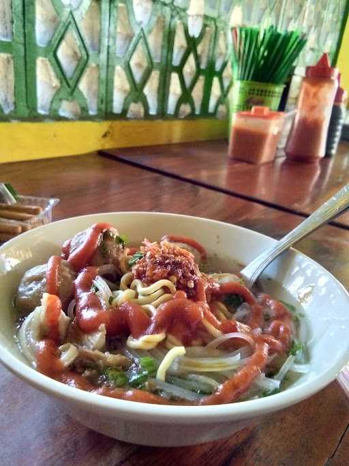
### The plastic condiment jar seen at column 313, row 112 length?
20.5 centimeters.

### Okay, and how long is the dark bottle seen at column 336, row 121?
16.2 centimeters.

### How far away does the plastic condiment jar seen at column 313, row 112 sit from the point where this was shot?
114.1 centimeters.

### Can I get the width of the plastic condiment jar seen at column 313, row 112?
6.3 centimeters.

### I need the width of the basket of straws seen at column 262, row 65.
10.9 centimeters.

